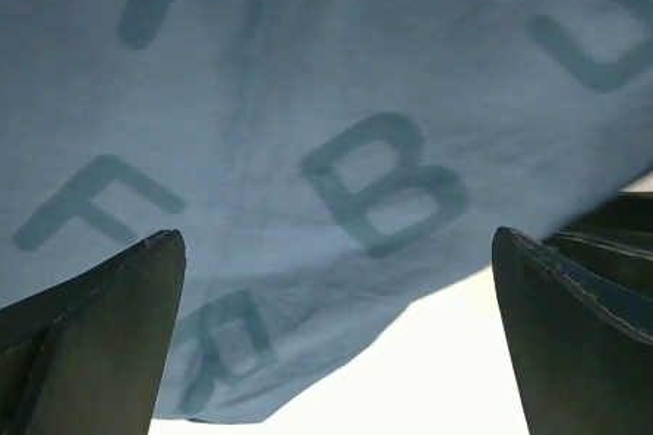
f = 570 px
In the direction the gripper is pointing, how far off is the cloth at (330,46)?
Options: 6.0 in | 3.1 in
3.1 in
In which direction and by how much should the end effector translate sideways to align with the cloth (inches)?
Left 0.1 in.
